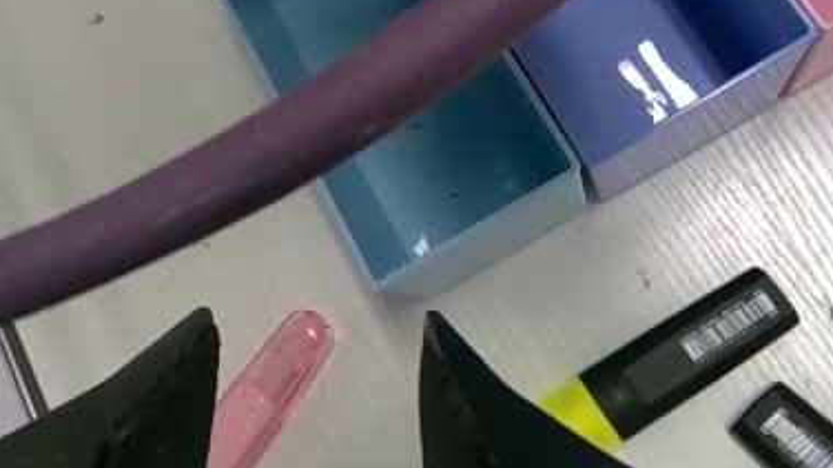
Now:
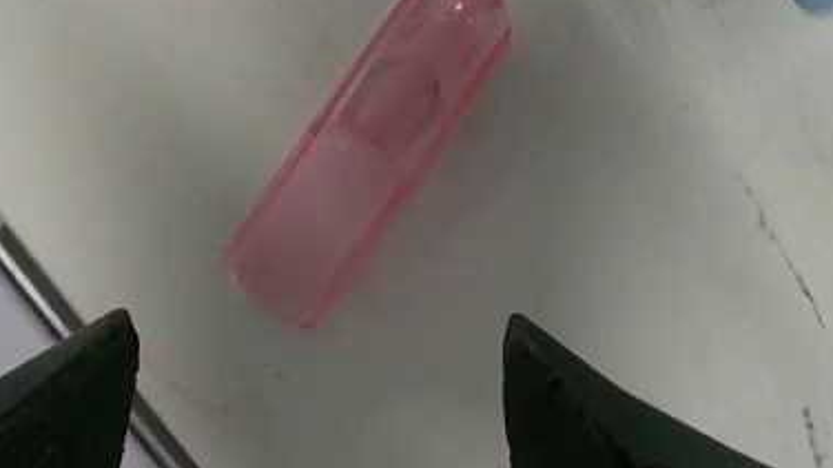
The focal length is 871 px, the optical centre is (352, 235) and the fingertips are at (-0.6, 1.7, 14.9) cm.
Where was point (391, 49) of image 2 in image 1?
[277, 344]
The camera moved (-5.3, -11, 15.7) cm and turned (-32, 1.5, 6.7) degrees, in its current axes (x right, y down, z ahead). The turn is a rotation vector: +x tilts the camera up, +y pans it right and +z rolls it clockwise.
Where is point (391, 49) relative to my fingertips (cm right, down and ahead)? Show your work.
Match in image 1: (277, 344)
Lens distortion: small
Without the rotation = (277, 344) rotated by (32, -1.5, -6.7) degrees = (229, -157)
Parallax in y = -157 - 49 = -206 px
Pixels from centre = -157 - 235 = -392 px
Depth = (focal length * move down - pixels from centre * move ahead) / parallax = (871 * (-11) - (-392) * 15.7) / (-206) = (-9581 - (-6154.4)) / (-206) = -3426.6 / (-206) = 16.6 cm
Right of the camera = (x - centre x) * depth / focal length = (391 - 352) * 16.6 / 871 = 0.7 cm
Down from the camera = (y - centre y) * depth / focal length = (49 - 235) * 16.6 / 871 = -3.5 cm
From the fingertips = (right, down, depth) - fingertips = (0.7, -3.5, 16.6) - (-0.6, 1.7, 14.9) = (1.3, -5.2, 1.7) cm
Between the fingers? no
